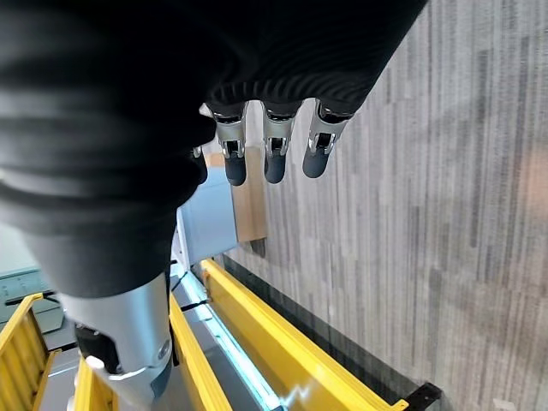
The scene depth at pixel (476, 378) is 57.8 centimetres.
Seen from the camera, pixel (309, 375) lies at a depth of 86.7 centimetres.
Between pixel (462, 123) and pixel (376, 238), the nearer to the camera turns out to be pixel (462, 123).
Seen from the camera, of pixel (475, 324) and pixel (74, 204) the further one is pixel (475, 324).
